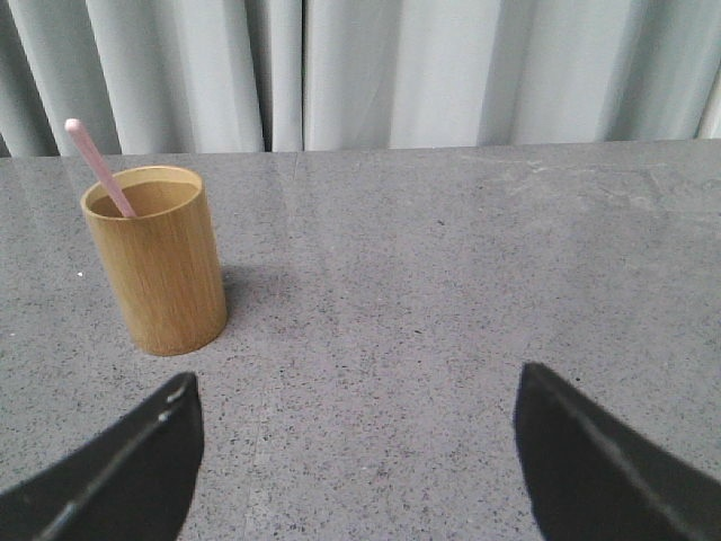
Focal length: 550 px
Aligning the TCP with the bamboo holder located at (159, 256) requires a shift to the left.
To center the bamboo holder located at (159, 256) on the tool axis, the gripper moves 5.6 inches left and 2.5 inches down.
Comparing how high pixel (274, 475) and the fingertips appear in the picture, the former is lower.
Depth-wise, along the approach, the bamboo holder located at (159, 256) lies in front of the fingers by 10.3 inches.
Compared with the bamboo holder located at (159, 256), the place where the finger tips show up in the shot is lower.
